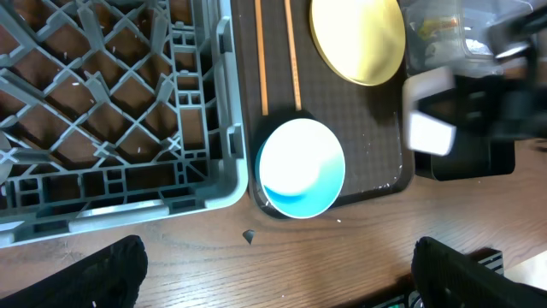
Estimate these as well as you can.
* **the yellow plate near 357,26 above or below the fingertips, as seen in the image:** above
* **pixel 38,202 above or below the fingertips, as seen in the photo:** above
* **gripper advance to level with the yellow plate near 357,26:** 410 mm
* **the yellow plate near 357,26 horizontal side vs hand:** right
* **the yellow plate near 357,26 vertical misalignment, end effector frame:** 62 mm up
